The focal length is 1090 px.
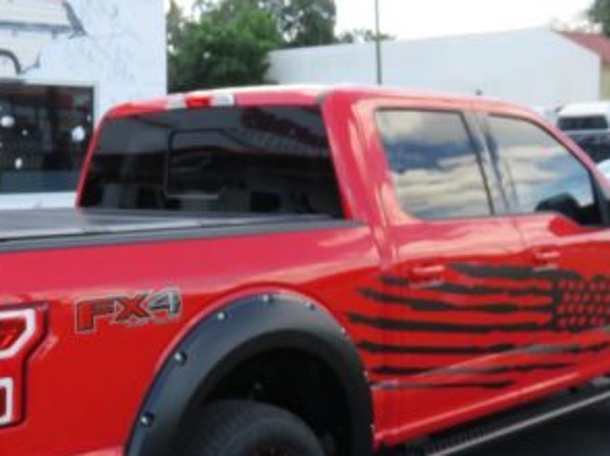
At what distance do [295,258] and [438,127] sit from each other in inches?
50.7

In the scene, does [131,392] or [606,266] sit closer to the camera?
[131,392]

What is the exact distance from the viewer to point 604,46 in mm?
43217

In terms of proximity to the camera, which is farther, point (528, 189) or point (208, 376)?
point (528, 189)

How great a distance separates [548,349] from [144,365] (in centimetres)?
252

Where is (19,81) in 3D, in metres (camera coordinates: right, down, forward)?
(-3.12, -1.61, 11.61)

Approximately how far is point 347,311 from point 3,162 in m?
8.47

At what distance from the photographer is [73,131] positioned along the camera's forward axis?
12.3 m

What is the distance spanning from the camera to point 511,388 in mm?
4969

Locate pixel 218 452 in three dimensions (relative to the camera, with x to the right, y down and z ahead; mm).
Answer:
(-270, 702, 3394)

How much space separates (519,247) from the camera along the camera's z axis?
4926mm

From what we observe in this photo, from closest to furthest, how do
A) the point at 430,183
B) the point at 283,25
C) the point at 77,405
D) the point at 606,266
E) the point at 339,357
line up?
1. the point at 77,405
2. the point at 339,357
3. the point at 430,183
4. the point at 606,266
5. the point at 283,25

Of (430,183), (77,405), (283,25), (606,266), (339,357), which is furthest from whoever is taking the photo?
(283,25)

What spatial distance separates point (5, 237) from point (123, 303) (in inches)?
16.0

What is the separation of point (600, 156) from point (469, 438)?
68.2 feet

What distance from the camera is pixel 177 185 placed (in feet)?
16.0

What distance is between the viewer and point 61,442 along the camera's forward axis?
2.99 m

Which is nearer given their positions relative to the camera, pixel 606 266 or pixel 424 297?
pixel 424 297

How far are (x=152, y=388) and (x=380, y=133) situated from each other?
1.67 metres

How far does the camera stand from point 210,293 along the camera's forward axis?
3.43 m

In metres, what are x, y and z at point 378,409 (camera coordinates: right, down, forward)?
(0.27, 0.68, 4.19)

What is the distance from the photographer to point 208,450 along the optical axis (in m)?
3.38

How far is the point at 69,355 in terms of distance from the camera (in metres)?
2.97
